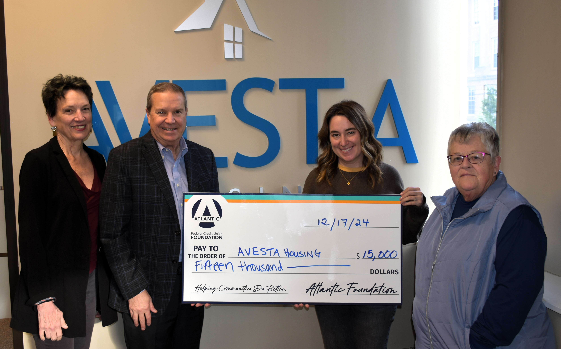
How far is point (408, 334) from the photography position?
9.52ft

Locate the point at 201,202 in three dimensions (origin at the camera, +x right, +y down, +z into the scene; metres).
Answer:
(-0.44, 0.15, 1.85)

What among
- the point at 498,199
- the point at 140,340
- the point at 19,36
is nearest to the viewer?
the point at 498,199

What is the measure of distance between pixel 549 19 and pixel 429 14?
876 mm

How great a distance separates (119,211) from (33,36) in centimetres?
188

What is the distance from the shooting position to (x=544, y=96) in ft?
7.22

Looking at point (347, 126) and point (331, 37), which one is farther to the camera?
point (331, 37)

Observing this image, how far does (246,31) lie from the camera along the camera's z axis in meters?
2.72

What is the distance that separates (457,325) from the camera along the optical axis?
1510 millimetres

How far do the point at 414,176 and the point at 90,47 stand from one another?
2.84m

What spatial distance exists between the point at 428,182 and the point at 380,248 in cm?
131

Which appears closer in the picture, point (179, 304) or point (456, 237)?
point (456, 237)

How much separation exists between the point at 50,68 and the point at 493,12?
3.56m

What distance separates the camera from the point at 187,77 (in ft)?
8.89

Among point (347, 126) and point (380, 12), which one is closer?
point (347, 126)

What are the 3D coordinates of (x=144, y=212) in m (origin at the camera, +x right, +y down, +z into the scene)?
(-0.73, 0.21, 1.81)

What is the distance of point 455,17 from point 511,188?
1.94m

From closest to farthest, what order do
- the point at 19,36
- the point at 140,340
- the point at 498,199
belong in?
1. the point at 498,199
2. the point at 140,340
3. the point at 19,36

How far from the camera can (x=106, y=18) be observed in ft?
8.65

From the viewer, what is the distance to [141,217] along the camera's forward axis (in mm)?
1814

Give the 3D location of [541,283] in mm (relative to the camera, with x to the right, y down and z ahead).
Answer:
(1059, 441, 1361)

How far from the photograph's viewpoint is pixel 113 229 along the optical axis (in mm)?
1752

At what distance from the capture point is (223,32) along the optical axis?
271 centimetres
